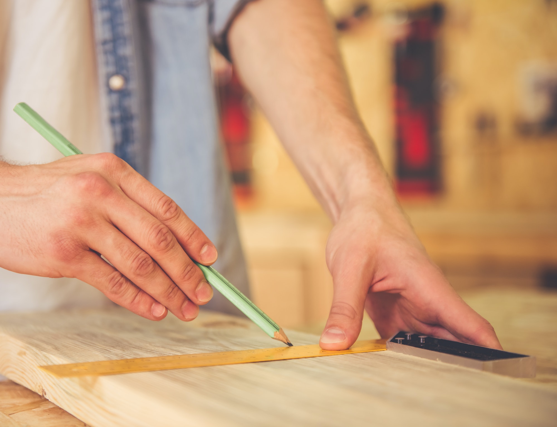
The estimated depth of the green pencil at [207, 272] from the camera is 0.373 meters.
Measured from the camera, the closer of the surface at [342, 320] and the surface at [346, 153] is the surface at [342, 320].
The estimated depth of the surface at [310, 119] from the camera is 0.472 meters.
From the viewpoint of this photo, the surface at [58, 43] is 0.464 meters away.
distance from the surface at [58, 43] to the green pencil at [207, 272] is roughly 0.187 meters
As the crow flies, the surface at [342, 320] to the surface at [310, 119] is 0.156 meters.
